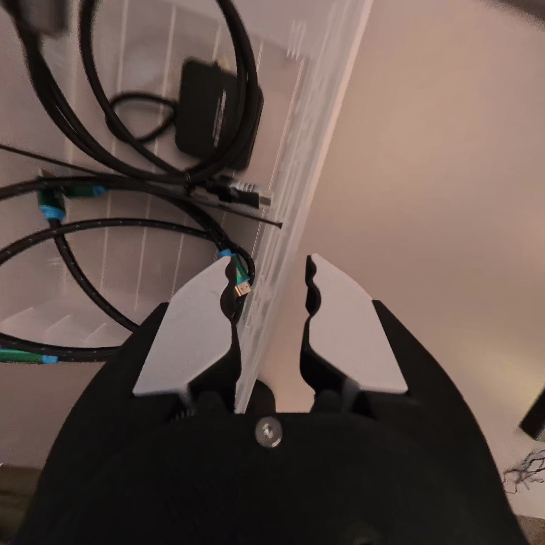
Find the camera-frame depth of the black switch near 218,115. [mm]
176 mm
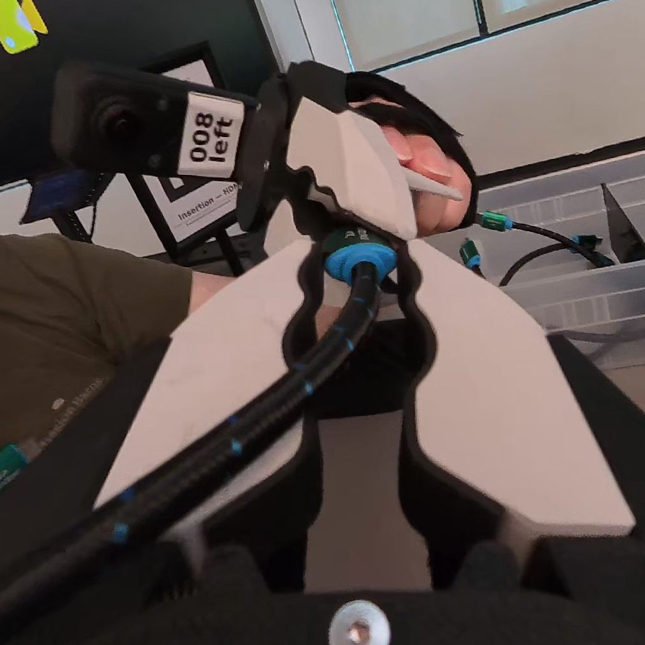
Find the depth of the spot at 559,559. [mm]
61 mm
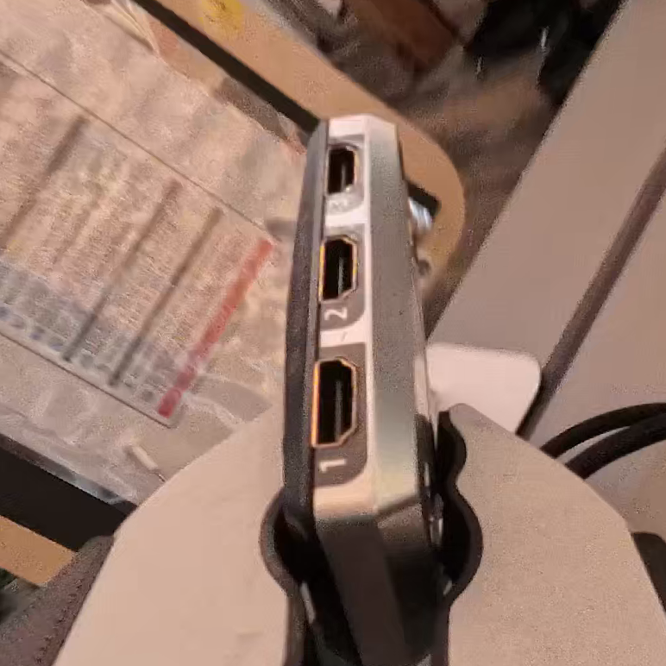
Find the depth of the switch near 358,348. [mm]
100 mm
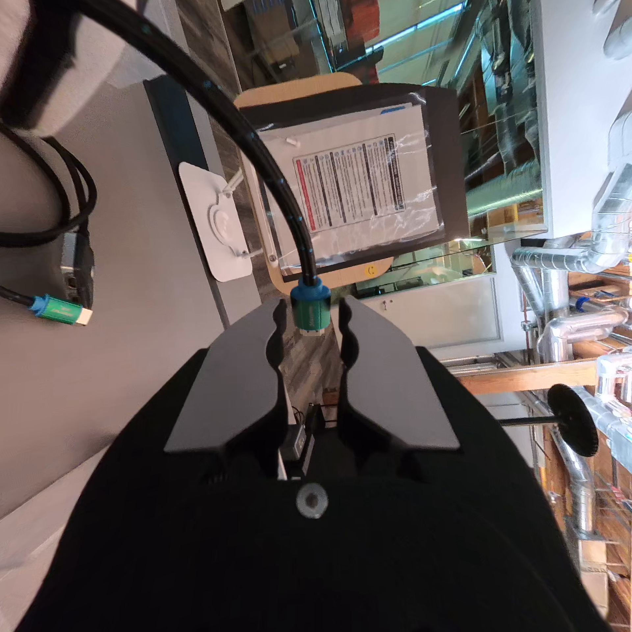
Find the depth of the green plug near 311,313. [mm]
128 mm
